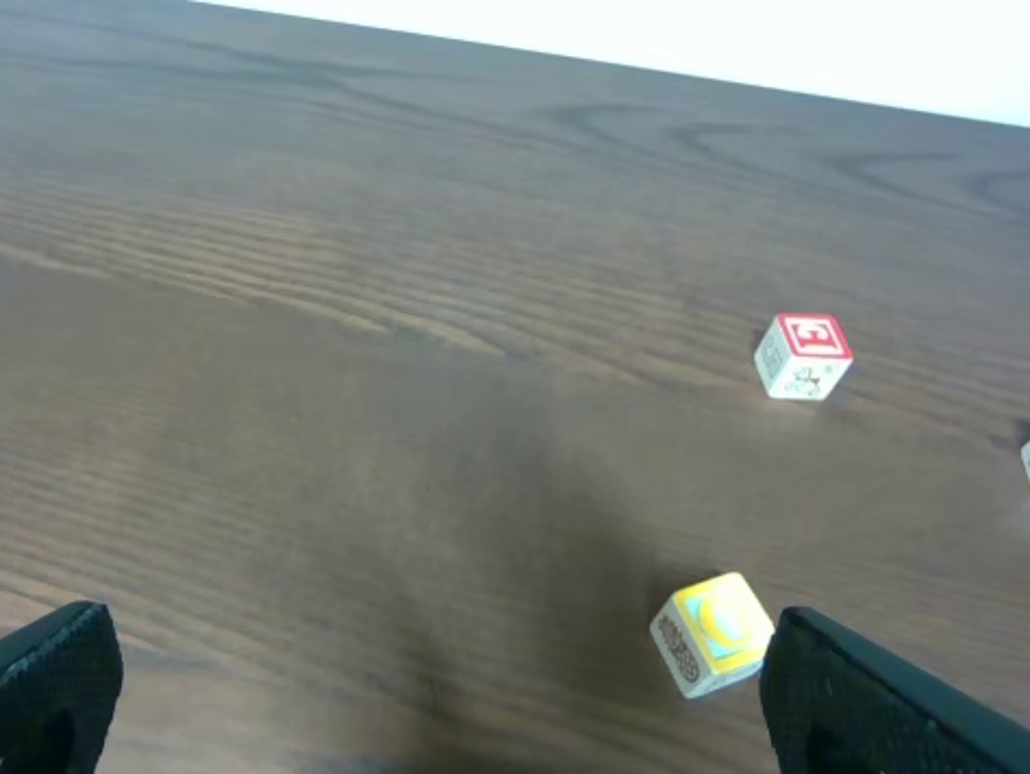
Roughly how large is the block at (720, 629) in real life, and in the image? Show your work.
Actual size ≈ 3.9 cm
Opposite edges: (666, 658), (762, 608)
Apparent size = √((762 - 666)² + (658 - 608)²) = 108 px
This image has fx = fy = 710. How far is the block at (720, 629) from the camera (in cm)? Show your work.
Distance from the camera = focal length · actual size / apparent size = 710 · 3.9 / 108 = 25.6 cm
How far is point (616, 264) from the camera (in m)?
0.413
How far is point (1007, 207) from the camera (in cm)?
47.0
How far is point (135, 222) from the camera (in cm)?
41.5
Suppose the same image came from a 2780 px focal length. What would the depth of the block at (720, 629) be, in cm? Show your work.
Distance from the camera = focal length · actual size / apparent size = 2780 · 3.9 / 108 = 100.4 cm
